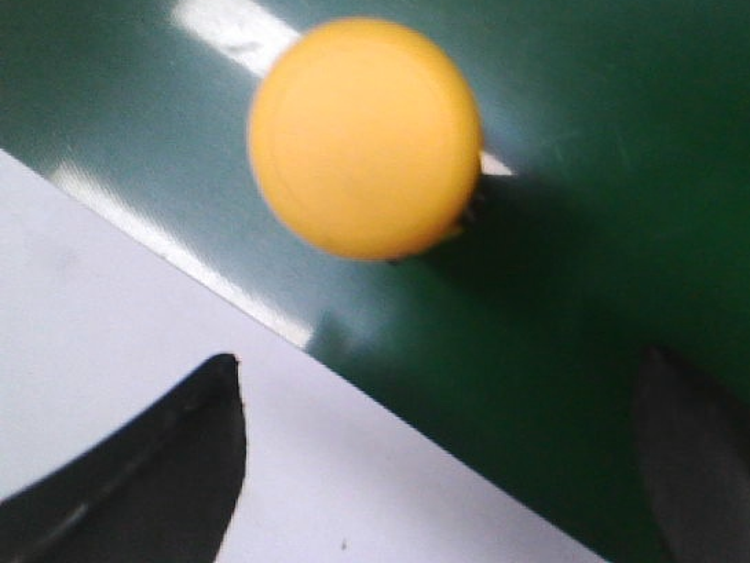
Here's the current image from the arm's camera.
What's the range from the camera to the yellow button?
8.5 cm.

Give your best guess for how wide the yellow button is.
3.1 cm.

